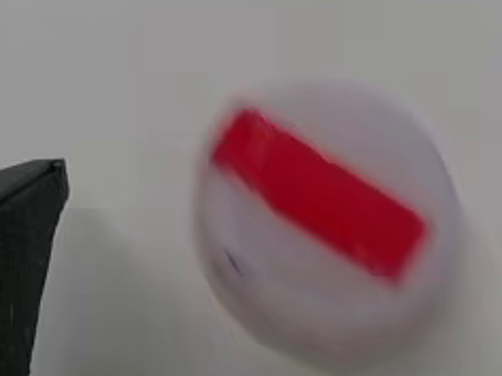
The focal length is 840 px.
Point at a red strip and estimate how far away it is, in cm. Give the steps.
Pixel: (307, 185)
Edge pixels: (224, 134), (412, 255)
Size in the image = √((412 − 224)² + (255 − 134)²) = 224 px
Real size ≈ 2.9 cm
Depth = focal length × real size / size in the image = 840 × 2.9 / 224 = 10.9 cm
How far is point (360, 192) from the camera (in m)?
0.11
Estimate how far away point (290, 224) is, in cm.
10.6
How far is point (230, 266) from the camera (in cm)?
10.6
